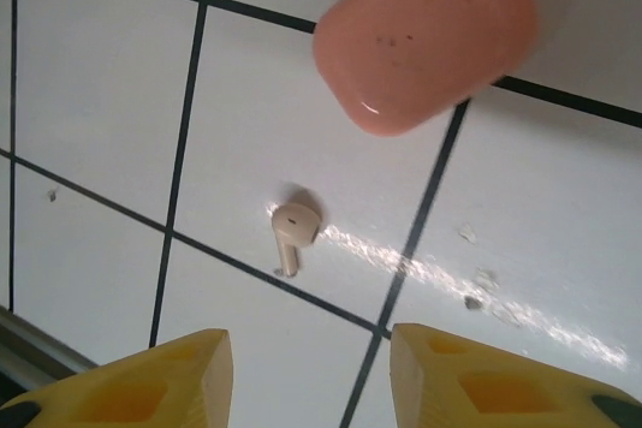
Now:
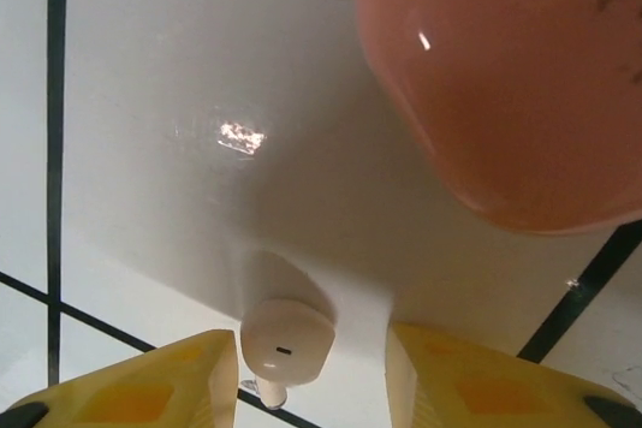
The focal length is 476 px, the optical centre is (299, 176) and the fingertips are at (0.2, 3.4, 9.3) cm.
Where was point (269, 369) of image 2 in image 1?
[286, 236]
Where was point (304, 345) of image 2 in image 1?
[303, 219]
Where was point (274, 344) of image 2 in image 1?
[287, 216]
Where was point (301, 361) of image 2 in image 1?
[301, 230]
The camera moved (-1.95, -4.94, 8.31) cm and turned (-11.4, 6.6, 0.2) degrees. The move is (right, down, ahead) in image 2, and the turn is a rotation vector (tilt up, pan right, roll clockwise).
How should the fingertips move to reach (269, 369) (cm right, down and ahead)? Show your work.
Match in image 1: (286, 236)
Lens distortion: small
With the camera's turn undone = (286, 236) rotated by (11.4, -6.6, -0.2) degrees = (231, 141)
Disparity in y = 141 - 369 = -228 px
Pixels from centre = 141 - 176 = -35 px
Depth = (focal length * move down - pixels from centre * move ahead) / disparity = (476 * (-4.94) - (-35) * 8.31) / (-228) = (-2351.44 - (-290.85)) / (-228) = -2060.59 / (-228) = 9.0 cm
Right of the camera = (x - centre x) * depth / focal length = (269 - 299) * 9.0 / 476 = -0.6 cm
Down from the camera = (y - centre y) * depth / focal length = (369 - 176) * 9.0 / 476 = 3.6 cm
From the fingertips = (right, down, depth) - fingertips = (-0.6, 3.6, 9.0) - (0.2, 3.4, 9.3) = (-0.8, 0.2, -0.3) cm
Between the fingers? yes
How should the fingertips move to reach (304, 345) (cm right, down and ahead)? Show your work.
Match in image 1: (303, 219)
Lens distortion: small
With the camera's turn undone = (303, 219) rotated by (11.4, -6.6, -0.2) degrees = (248, 124)
Disparity in y = 124 - 345 = -221 px
Pixels from centre = 124 - 176 = -52 px
Depth = (focal length * move down - pixels from centre * move ahead) / disparity = (476 * (-4.94) - (-52) * 8.31) / (-221) = (-2351.44 - (-432.12)) / (-221) = -1919.32 / (-221) = 8.7 cm
Right of the camera = (x - centre x) * depth / focal length = (304 - 299) * 8.7 / 476 = 0.1 cm
Down from the camera = (y - centre y) * depth / focal length = (345 - 176) * 8.7 / 476 = 3.1 cm
From the fingertips = (right, down, depth) - fingertips = (0.1, 3.1, 8.7) - (0.2, 3.4, 9.3) = (-0.1, -0.3, -0.6) cm
Between the fingers? yes
